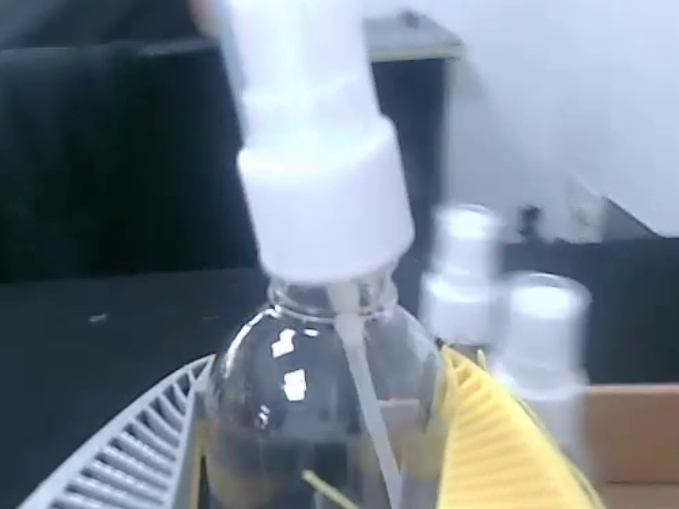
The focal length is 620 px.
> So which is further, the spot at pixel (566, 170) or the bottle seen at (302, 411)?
It's the spot at pixel (566, 170).
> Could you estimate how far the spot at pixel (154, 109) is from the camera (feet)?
1.8 feet or so.
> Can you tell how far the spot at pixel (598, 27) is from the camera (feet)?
4.9 feet from the camera.
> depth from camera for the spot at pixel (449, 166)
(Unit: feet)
Maybe 6.6 feet.
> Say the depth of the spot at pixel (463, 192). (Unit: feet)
Somewhere near 6.7 feet.
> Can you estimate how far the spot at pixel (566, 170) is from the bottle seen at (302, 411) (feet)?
About 5.9 feet, straight-line.
